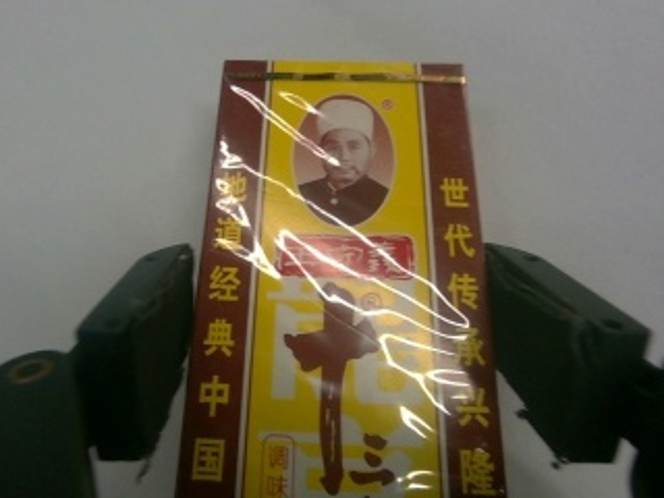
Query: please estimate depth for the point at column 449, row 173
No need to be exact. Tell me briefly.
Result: Estimated at 88 mm.
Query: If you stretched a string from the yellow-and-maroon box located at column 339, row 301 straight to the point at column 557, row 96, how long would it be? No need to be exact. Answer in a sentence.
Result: It's about 107 mm.
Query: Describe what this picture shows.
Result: A shiny, plastic-wrapped yellow and maroon box with Chinese writing and an oval portrait sits between two dark gripper fingers against a pale grey surface.
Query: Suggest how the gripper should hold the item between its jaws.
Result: Gently by its sides, without crushing it
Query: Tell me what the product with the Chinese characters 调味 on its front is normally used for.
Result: Seasoning food
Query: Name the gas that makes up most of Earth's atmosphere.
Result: Nitrogen
